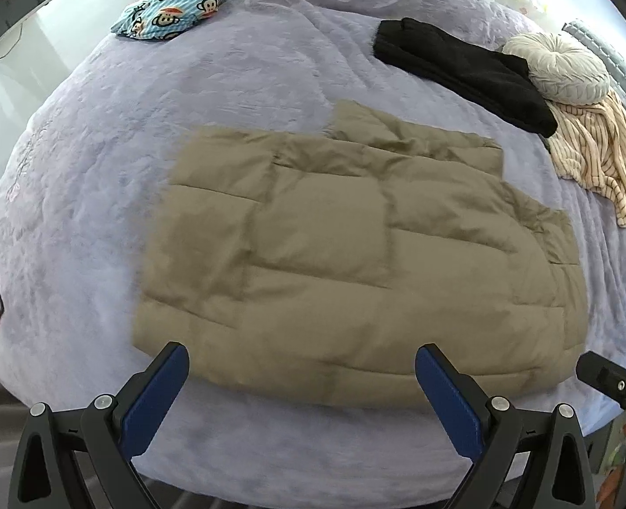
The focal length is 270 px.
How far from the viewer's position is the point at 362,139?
0.347 metres

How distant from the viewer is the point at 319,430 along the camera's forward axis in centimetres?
23.9

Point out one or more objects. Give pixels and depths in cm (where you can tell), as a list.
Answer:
- striped cloth [596,151]
- lavender bed [77,185]: 31.1 cm
- black garment [465,71]: 45.2 cm
- tan quilted jacket [341,255]

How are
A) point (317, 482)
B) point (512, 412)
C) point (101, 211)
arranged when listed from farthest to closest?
point (101, 211) → point (317, 482) → point (512, 412)

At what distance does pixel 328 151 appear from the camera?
12.08 inches

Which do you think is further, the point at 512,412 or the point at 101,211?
the point at 101,211

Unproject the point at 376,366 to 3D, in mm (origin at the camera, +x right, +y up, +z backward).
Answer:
(59, -100, -227)

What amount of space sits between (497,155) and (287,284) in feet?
1.277

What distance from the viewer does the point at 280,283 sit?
0.835 feet

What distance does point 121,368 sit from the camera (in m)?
0.229

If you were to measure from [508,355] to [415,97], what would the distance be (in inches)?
18.01

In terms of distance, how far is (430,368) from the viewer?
3.66 inches

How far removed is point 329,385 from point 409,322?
93 mm

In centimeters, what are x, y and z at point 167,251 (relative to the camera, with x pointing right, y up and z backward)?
(-15.4, 0.4, -25.9)

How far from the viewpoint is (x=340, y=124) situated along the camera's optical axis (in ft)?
1.167

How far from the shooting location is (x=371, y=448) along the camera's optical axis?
23.8 cm

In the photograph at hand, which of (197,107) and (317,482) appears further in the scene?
(197,107)

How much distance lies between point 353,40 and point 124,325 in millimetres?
707
